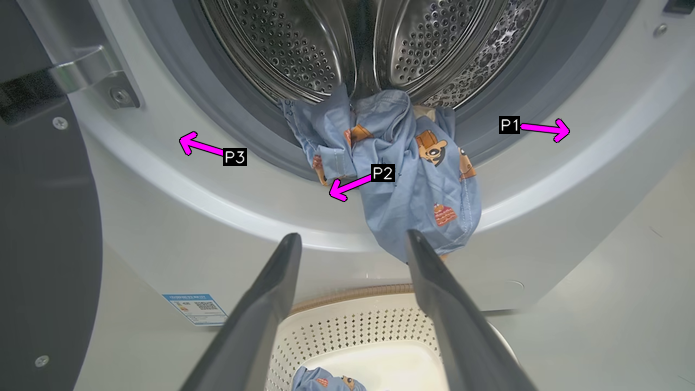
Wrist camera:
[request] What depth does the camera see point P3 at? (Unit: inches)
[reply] 8.4
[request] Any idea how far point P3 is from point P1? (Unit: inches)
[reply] 12.4
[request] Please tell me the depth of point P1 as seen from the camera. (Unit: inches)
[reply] 8.5
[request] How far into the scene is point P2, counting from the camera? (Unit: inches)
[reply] 10.5
